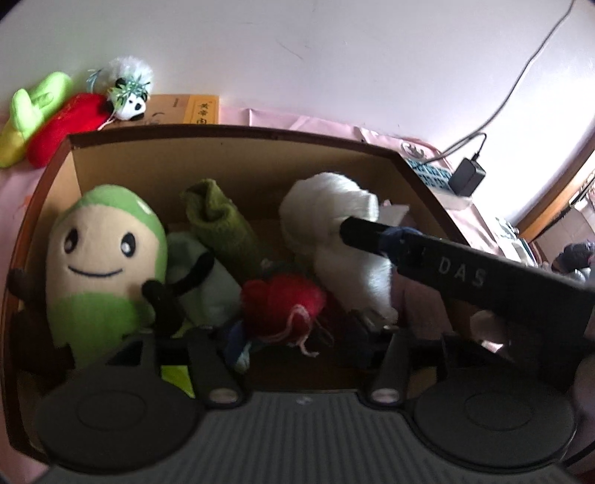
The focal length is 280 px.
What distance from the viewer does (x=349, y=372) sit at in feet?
0.69

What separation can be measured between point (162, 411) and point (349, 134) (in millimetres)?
539

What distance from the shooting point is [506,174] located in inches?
32.16

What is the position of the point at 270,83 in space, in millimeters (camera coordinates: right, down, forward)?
(-65, -291, 429)

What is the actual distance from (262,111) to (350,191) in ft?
1.22

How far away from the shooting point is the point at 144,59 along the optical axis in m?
0.31

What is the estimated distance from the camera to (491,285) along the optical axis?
87 millimetres

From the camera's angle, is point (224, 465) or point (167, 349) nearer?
point (224, 465)

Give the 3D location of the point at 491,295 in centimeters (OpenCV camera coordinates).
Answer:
(6.9, 1.8, 8.6)

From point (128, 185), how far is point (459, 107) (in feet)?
2.31

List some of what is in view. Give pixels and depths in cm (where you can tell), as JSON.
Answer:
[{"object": "brown cardboard box", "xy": [230, 141], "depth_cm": 20.5}, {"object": "white knitted roll", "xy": [331, 223], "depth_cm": 16.8}, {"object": "green-and-cream smiling plush", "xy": [100, 260], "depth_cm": 10.2}, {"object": "red knitted toy", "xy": [282, 309]}, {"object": "rolled olive towel", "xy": [219, 223], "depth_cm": 16.1}, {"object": "plugged charger", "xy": [468, 177], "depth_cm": 41.3}]

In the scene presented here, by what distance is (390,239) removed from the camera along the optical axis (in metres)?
0.13

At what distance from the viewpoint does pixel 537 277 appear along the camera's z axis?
6.8 cm

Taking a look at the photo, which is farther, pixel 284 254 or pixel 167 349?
pixel 284 254

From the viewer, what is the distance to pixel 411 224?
10.12 inches

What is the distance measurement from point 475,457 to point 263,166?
0.24 meters

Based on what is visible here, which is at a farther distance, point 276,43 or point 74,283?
point 276,43

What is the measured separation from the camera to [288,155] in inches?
9.35
